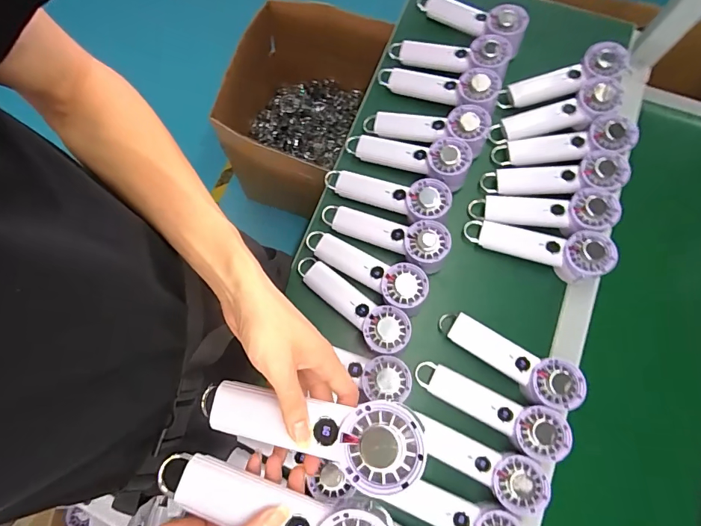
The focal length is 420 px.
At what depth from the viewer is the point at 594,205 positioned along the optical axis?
616 millimetres

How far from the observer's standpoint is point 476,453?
0.551 meters

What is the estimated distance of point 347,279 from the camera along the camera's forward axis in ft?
2.063

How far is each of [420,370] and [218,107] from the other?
4.518 ft

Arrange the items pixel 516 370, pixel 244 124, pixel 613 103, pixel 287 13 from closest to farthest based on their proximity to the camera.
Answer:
pixel 516 370, pixel 613 103, pixel 287 13, pixel 244 124

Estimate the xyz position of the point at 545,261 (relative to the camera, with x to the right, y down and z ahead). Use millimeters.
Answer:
(285, -2, 630)

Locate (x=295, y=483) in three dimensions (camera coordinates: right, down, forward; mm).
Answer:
(-45, 179, 341)

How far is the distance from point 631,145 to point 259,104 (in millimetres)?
1322

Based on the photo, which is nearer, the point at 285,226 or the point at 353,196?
the point at 353,196

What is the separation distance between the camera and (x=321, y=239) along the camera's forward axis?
64.9cm

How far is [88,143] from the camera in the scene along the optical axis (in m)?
0.328

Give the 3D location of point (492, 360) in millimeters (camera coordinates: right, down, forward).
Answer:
(193, 133, 586)

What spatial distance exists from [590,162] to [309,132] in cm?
98.5

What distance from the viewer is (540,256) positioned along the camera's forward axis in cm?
63.1

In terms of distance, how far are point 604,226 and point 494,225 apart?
14.5 centimetres

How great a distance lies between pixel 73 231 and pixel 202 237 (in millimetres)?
107

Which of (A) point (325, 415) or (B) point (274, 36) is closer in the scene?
(A) point (325, 415)

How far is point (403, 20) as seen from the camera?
0.806 m

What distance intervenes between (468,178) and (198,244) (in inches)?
19.05

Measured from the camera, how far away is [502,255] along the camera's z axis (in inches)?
25.99

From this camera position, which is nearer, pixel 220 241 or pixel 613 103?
pixel 220 241

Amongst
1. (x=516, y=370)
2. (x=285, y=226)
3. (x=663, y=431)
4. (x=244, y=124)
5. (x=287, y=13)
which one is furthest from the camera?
(x=285, y=226)

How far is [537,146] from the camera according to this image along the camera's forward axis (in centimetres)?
69.0
